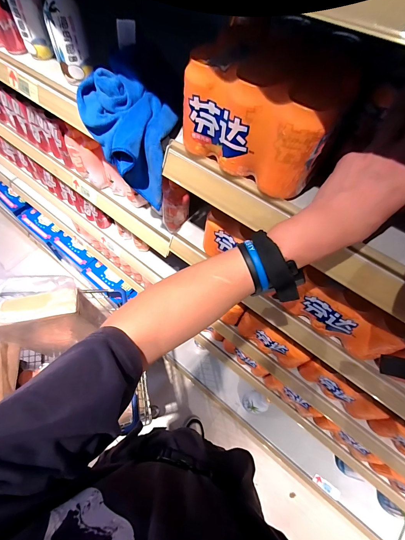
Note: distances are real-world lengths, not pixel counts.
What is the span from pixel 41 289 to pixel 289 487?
1.396 m

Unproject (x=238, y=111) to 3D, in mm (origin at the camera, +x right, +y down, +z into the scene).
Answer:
(38, -181, 329)

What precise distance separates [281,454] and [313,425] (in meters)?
0.440

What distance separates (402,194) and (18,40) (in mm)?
768

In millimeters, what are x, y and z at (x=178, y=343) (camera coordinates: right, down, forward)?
(-31, 86, 301)

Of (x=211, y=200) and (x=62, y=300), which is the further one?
(x=62, y=300)

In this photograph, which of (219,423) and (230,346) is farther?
(219,423)

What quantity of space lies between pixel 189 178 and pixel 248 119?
135 mm

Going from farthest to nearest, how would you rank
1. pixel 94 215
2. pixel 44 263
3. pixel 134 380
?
pixel 44 263 → pixel 94 215 → pixel 134 380

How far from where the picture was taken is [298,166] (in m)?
0.336

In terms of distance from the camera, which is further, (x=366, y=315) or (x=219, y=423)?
(x=219, y=423)

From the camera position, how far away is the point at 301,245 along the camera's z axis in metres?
0.289

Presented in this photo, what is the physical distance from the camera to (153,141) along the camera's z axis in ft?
1.401

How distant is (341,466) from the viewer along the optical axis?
1.154 metres

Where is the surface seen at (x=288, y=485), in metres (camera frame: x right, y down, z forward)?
(0.394, 1.019, 1.231)

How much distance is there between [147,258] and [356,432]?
0.803 metres

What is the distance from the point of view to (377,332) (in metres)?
0.439

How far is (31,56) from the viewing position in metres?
0.578

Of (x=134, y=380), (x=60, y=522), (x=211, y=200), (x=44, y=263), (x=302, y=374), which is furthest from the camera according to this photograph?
(x=44, y=263)

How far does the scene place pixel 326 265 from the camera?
37.2 cm

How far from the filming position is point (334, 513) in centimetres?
115.2

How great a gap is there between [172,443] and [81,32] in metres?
0.750

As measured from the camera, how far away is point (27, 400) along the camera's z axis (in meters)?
0.188
